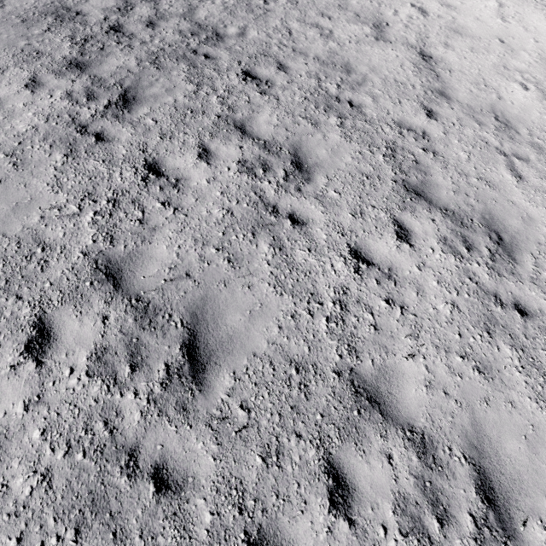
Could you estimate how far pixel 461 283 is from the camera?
15.4 ft

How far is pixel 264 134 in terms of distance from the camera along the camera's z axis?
19.6 ft

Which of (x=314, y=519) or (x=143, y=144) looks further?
(x=143, y=144)

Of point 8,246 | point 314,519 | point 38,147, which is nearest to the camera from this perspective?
point 314,519

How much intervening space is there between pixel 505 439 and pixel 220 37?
11156mm

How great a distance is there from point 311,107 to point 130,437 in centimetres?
736

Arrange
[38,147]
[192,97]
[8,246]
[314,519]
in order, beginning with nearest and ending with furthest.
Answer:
[314,519], [8,246], [38,147], [192,97]

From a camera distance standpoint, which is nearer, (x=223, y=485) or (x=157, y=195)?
(x=223, y=485)

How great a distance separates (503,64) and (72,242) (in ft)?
41.1

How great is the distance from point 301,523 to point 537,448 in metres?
3.32

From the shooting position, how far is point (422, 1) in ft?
34.4

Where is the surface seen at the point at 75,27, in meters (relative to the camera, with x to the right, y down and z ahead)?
(-5.33, -6.62, 7.36)

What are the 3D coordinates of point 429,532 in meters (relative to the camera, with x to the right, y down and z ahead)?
(1.81, 3.00, 3.15)

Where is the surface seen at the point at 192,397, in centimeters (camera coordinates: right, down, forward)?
(-101, 156, 342)

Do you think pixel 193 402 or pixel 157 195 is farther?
pixel 157 195

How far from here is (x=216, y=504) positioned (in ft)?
9.77

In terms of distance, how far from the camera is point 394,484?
3326mm

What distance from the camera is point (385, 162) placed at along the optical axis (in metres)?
5.97

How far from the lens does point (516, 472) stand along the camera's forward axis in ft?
11.5

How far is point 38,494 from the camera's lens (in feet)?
9.18

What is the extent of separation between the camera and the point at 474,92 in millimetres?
7707

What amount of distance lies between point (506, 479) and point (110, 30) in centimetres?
1256

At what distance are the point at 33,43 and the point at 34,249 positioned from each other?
6367 millimetres
